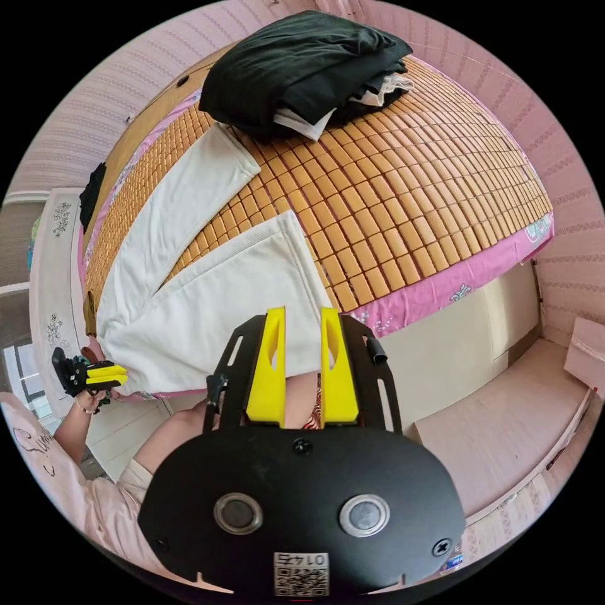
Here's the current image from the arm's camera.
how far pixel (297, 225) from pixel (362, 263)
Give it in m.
0.106

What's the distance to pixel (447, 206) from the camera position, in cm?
18.4

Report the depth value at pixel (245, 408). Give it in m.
0.060

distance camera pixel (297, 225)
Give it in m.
0.234

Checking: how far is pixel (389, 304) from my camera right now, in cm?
23.4

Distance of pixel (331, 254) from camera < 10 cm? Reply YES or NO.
NO.

